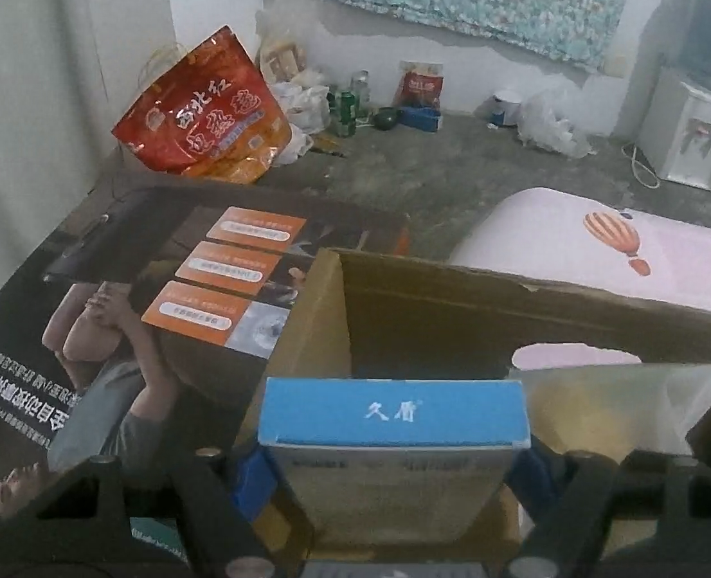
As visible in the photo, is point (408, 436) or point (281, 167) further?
point (281, 167)

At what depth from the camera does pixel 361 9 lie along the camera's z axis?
4.785ft

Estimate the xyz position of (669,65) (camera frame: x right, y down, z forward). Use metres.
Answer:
(1.074, -0.806, 1.281)

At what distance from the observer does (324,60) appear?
1618 millimetres

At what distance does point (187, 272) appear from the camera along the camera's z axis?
486mm

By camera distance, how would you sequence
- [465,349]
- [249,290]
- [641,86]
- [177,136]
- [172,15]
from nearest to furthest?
[465,349], [249,290], [172,15], [177,136], [641,86]

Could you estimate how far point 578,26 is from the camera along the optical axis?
133.2 cm

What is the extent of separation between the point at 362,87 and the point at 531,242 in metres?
1.359

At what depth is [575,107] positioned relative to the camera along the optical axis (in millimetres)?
1555

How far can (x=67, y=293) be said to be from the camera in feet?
1.547

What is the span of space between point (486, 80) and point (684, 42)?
74.8 cm

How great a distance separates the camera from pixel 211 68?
1149 mm

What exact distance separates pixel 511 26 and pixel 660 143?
2.172 feet

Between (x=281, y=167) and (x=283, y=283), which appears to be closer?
(x=283, y=283)

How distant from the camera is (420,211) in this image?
1.259 meters

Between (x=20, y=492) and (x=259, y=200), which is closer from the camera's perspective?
(x=20, y=492)

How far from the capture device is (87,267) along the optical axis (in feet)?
1.635

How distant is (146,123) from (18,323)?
2.788 feet

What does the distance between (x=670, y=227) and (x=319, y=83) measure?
4.438 ft

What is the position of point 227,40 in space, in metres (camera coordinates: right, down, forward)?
(-0.350, -0.663, 1.127)

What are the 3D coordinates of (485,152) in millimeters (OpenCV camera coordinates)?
(415, -448, 1474)

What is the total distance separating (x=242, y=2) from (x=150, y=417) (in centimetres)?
148.3

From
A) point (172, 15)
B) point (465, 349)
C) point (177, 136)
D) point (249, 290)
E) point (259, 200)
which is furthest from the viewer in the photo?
point (177, 136)
